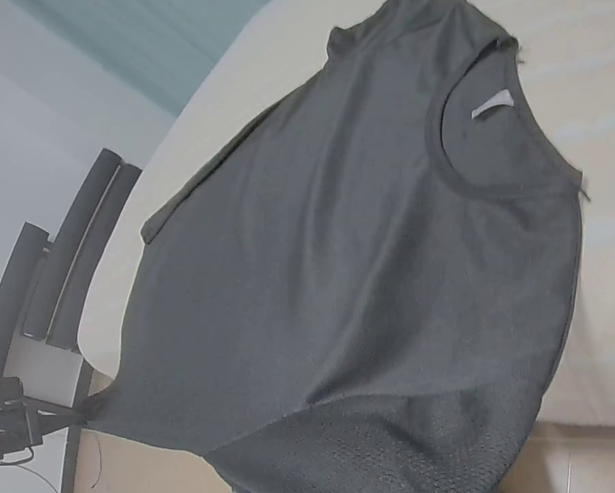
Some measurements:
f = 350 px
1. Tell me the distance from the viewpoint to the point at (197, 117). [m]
Estimated at 0.912 m.
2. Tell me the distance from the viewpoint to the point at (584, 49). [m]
Estimated at 0.205 m.
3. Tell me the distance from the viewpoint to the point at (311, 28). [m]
Estimated at 0.672 m.
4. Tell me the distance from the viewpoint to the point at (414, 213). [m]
Estimated at 0.217 m.
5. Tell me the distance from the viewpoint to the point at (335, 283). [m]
Estimated at 0.231 m.
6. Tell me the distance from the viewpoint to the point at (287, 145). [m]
Estimated at 0.413 m.
